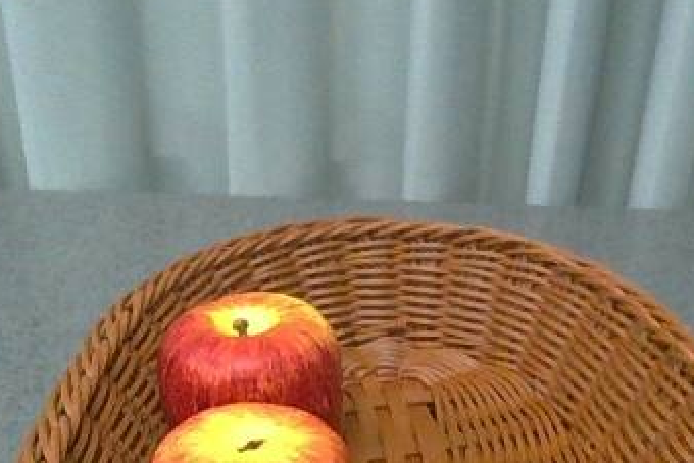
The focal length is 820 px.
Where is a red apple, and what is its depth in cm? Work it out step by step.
Position in the image: (245, 345)
Edge pixels: (158, 357), (339, 361)
Apparent size = √((339 − 158)² + (361 − 357)²) = 181 px
Real size ≈ 6.8 cm
Distance = focal length × real size ÷ apparent size = 820 × 6.8 ÷ 181 = 30.8 cm
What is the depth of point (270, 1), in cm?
58.5
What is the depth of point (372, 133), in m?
0.667
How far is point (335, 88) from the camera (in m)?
0.652
